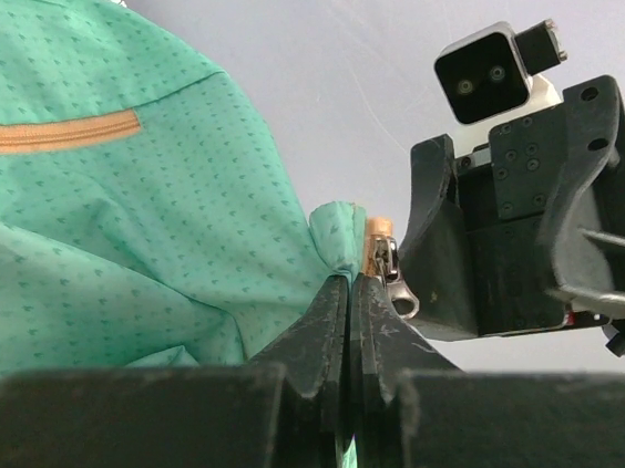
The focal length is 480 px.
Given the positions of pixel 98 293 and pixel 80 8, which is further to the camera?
pixel 80 8

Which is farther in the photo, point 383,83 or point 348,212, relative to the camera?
point 383,83

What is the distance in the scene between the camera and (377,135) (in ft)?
1.49

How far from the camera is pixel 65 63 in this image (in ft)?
0.68

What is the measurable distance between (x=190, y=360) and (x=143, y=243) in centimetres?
4.8

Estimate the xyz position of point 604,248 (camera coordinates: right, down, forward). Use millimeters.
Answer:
(105, 5, 160)

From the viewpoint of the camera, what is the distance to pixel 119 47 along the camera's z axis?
218mm

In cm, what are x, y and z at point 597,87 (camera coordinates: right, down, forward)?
(12.1, -6.2, 18.9)

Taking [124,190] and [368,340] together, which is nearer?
[368,340]

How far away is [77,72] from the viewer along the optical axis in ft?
0.68

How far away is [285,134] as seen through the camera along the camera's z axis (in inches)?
17.76

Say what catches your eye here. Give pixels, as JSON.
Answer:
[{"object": "metal zipper slider", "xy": [390, 278]}]

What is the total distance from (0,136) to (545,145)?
0.22 metres

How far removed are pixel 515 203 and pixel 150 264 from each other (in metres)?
0.16

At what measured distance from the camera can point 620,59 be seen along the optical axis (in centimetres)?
41.0

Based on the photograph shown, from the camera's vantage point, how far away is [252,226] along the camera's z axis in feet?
0.59

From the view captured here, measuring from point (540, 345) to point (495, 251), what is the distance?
18.22 inches

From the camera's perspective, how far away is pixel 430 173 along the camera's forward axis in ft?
0.74
